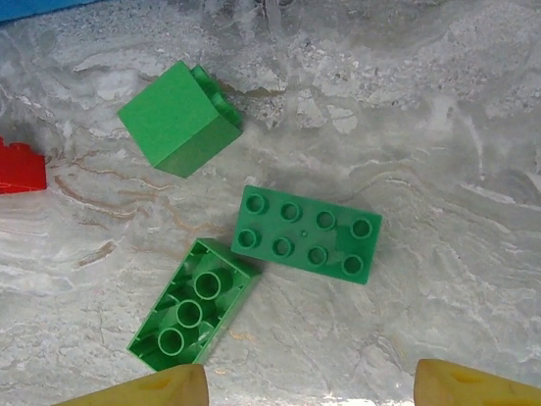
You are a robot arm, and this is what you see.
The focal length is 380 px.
(1) Suppose a sheet of paper hides the photo's left half. Would most of the green lego at (x=180, y=120) be hidden?
Solution: yes
(2) Splitting the image down the middle and listing items per half, on which half's list, right or left, does the green lego at (x=180, y=120) not appear?
Solution: right
